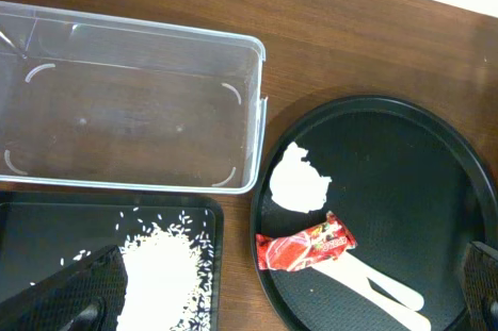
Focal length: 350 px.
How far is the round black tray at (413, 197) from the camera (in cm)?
51.6
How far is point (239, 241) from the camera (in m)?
0.436
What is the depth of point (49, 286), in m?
0.069
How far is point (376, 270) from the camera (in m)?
0.460
